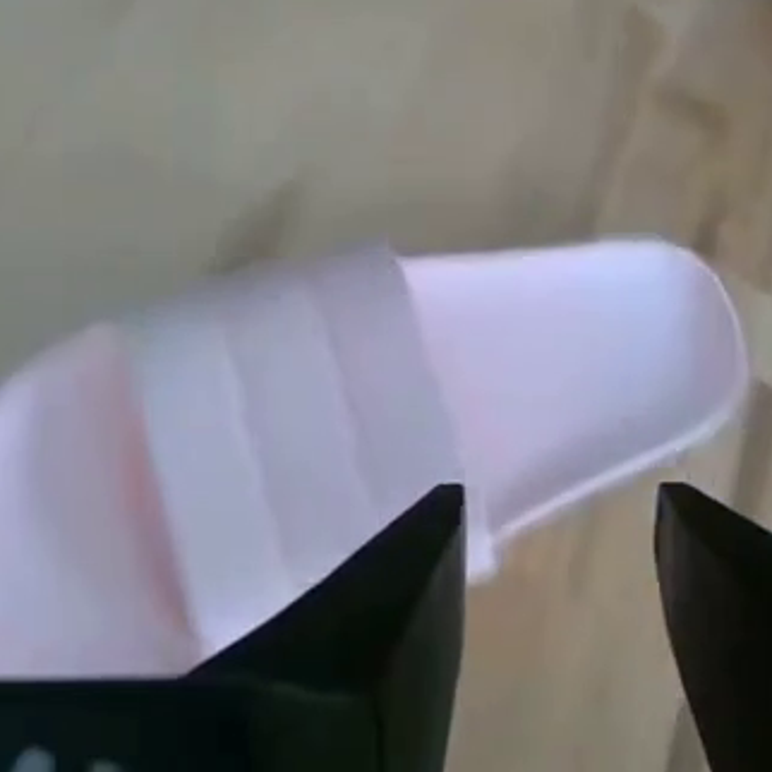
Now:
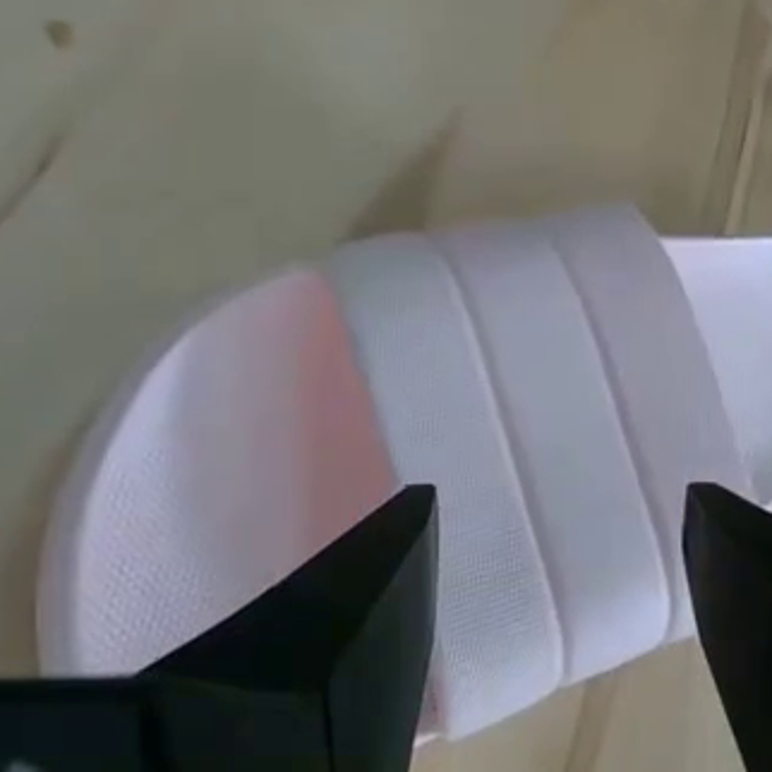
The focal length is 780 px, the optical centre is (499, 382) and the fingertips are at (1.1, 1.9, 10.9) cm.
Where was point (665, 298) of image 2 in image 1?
[400, 325]
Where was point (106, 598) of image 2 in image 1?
out of view
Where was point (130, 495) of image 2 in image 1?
out of view
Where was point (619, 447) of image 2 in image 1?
[352, 454]
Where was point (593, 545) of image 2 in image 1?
[326, 535]
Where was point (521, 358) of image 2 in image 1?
[271, 383]
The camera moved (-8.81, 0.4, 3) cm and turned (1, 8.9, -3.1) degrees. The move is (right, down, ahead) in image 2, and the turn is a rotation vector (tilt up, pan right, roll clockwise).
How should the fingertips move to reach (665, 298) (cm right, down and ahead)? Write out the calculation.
Match in image 1: (400, 325)
Lens distortion: small
Without the rotation = (400, 325) rotated by (-1, -8.9, 3.1) degrees = (277, 328)
Disparity in x = 277 − 665 = -388 px
Pixels from centre = 277 − 499 = -222 px
Depth = (focal length × move right − pixels from centre × move ahead) / disparity = (780 × (-8.81) − (-222) × 3) / (-388) = (-6871.8 − (-666)) / (-388) = -6205.8 / (-388) = 16.0 cm
Right of the camera = (x − centre x) × depth / focal length = (665 − 499) × 16.0 / 780 = 3.4 cm
Down from the camera = (y − centre y) × depth / focal length = (298 − 382) × 16.0 / 780 = -1.7 cm
Offset = (right, down, depth) − fingertips = (3.4, -1.7, 16.0) − (1.1, 1.9, 10.9) = (2.3, -3.6, 5.1) cm
If I closed now, would that point be between the fingertips? no
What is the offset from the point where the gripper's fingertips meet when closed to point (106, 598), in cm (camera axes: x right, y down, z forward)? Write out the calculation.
Match in image 1: out of view, so can't triangulate
Estimated depth ≈ 12.2 cm
Right of the camera = (x − centre x) × depth / focal length = (106 − 499) × 12.2 / 780 = -6.1 cm
Down from the camera = (y − centre y) × depth / focal length = (598 − 382) × 12.2 / 780 = 3.4 cm
Offset = (right, down, depth) − fingertips = (-6.1, 3.4, 12.2) − (1.1, 1.9, 10.9) = (-7.2, 1.5, 1.3) cm
If I closed now, would that point be between the fingertips? no
